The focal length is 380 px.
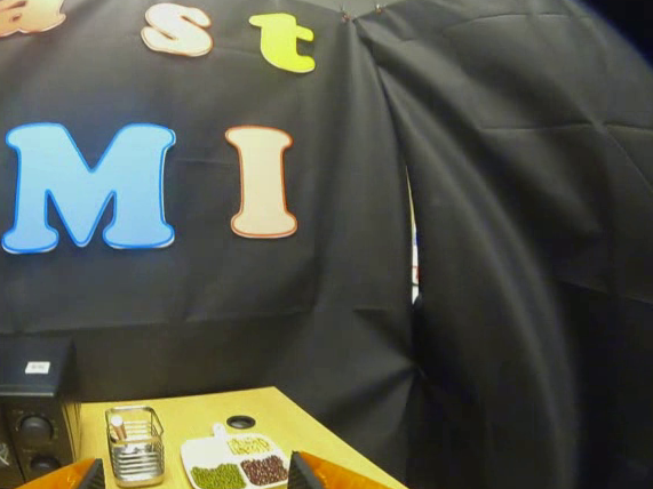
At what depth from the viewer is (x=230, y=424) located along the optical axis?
0.54 meters

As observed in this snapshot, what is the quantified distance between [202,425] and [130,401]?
16.6cm

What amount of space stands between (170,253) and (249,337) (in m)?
0.25

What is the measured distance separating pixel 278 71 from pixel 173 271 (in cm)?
59.5

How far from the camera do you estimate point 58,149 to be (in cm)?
51.5

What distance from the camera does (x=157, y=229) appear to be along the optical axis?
0.61 m

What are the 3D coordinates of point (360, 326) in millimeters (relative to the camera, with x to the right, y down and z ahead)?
(85, 205, 822)

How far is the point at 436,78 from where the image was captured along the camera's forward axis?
0.83m

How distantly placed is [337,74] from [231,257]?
0.63m

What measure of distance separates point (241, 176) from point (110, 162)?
259 mm

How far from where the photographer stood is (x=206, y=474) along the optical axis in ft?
1.21

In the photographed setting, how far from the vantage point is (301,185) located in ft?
2.60

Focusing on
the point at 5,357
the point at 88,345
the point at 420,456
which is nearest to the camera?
the point at 5,357

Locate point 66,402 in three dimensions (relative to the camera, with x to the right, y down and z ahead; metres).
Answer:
(-0.291, 0.206, 0.304)

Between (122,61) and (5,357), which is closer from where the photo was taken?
(5,357)

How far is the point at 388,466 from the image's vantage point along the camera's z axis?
31.27 inches

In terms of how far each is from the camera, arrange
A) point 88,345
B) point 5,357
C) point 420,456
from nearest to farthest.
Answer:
point 5,357, point 88,345, point 420,456

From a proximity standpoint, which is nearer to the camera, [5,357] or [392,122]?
[5,357]

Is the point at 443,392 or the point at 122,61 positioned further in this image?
the point at 443,392

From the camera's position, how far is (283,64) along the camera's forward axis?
0.81m

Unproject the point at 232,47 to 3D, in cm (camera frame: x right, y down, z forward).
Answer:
(-16.1, -54.1, 73.9)

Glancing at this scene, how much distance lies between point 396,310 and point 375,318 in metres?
0.06

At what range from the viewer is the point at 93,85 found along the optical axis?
21.95 inches
